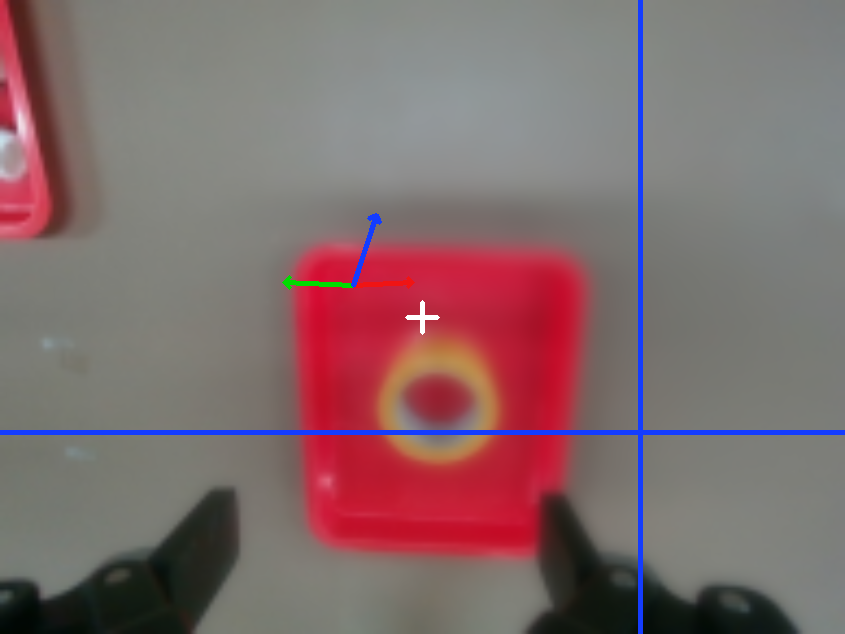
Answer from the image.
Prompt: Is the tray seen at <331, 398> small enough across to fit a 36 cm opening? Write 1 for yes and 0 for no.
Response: 1

